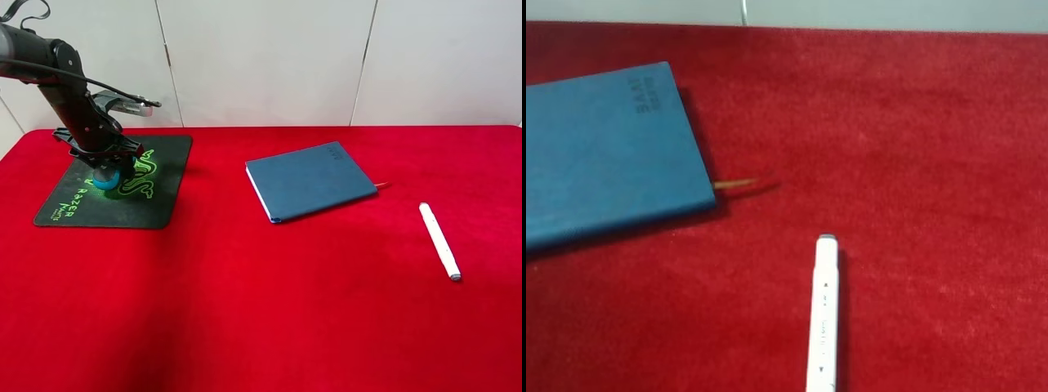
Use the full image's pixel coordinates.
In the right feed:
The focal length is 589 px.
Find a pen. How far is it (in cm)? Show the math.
Position in the image: (822, 345)
Opposite edges: (808, 344), (836, 346)
Apparent span = √((836 − 808)² + (346 − 344)²) = 28 px
Actual span ≈ 1.9 cm
Distance from the camera = focal length × actual span ÷ apparent span = 589 × 1.9 ÷ 28 = 40.0 cm
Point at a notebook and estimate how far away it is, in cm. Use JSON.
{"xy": [582, 152], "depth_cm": 51.0}
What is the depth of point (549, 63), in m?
0.634
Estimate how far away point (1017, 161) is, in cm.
55.0
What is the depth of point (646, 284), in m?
0.443
